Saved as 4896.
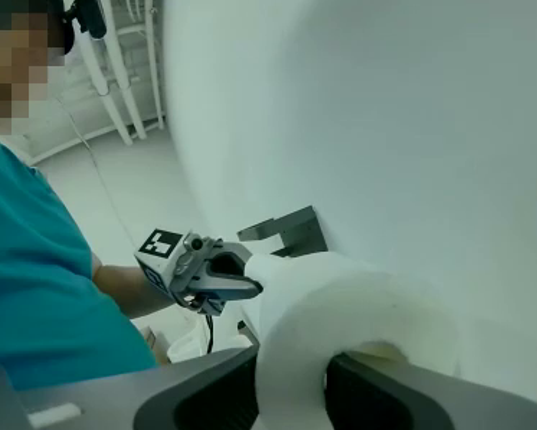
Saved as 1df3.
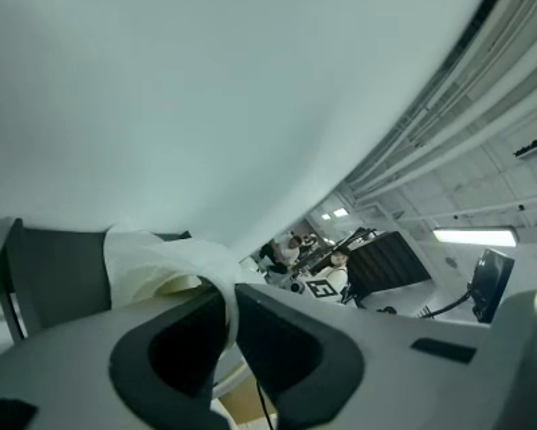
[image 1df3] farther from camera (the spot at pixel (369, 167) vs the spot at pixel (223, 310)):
spot at pixel (369, 167)
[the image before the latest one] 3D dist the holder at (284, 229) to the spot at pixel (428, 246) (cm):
19
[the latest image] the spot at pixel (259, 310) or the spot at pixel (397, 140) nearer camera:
spot at pixel (259, 310)
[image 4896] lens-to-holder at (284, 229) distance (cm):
31
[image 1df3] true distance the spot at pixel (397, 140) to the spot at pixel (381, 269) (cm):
320
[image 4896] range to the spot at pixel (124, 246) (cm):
212
